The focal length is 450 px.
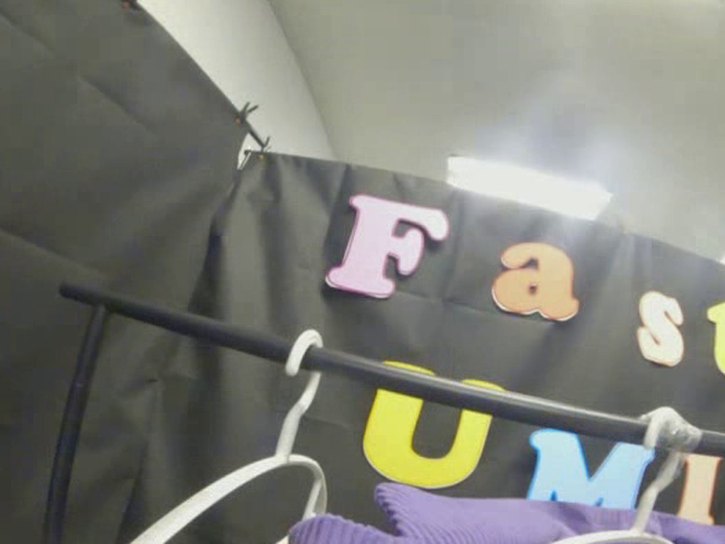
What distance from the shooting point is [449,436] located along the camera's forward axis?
0.935 metres

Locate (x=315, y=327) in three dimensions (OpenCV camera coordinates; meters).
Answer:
(-0.114, 0.155, 1.067)

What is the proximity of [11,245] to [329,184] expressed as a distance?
91.8 centimetres

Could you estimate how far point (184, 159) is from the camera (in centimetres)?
108.3

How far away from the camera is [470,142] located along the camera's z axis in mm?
3088

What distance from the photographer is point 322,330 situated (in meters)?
1.064

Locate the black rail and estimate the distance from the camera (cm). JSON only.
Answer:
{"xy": [463, 390], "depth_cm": 28.3}

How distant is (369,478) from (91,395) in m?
0.628

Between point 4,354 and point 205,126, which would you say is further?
point 205,126

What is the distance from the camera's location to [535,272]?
115.8 centimetres

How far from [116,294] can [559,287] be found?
1.089 m

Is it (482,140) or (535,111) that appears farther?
(482,140)

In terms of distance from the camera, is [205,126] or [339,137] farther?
[339,137]

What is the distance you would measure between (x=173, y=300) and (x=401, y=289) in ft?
1.893

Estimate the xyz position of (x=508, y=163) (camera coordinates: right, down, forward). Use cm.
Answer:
(114.8, -96.9, 320.7)

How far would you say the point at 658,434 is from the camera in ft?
0.742

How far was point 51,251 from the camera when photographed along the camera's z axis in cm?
68.2

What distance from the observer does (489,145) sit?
3065 mm
